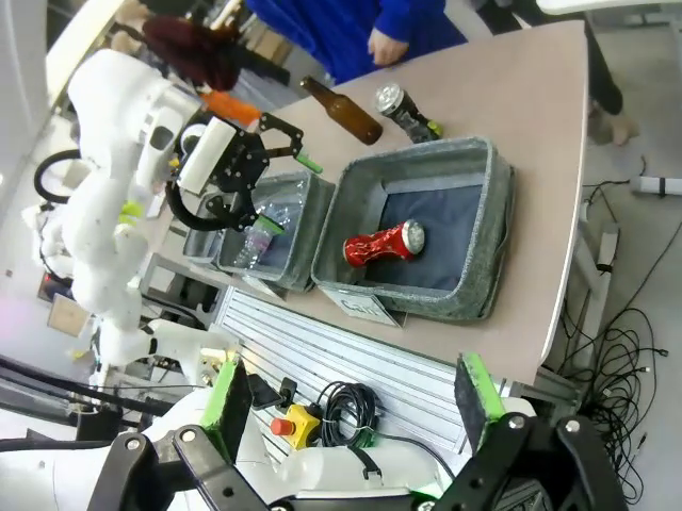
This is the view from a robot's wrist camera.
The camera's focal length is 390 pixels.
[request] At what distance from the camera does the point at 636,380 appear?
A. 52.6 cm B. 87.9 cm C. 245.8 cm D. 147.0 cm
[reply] B.
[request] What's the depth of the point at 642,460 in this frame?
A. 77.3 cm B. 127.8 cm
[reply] A.
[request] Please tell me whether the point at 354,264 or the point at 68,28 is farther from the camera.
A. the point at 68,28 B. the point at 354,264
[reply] A.
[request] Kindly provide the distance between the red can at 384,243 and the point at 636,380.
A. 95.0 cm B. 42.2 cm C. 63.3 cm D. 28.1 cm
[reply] A.
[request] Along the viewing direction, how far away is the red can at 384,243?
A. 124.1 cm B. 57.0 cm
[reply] B.
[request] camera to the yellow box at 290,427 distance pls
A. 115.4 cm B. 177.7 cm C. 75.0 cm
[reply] C.
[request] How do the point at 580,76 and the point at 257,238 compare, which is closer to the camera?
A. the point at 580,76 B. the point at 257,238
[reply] A.
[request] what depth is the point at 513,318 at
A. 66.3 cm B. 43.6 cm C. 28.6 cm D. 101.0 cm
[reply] B.
